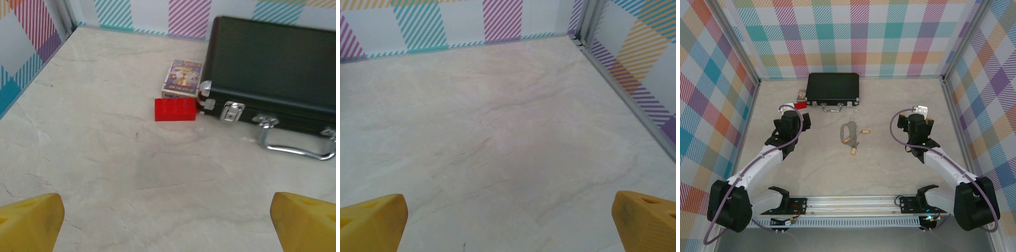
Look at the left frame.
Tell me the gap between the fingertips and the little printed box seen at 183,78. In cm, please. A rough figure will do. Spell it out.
twenty-nine centimetres
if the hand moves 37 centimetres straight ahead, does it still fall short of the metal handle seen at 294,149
no
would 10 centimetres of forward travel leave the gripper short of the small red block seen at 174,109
yes
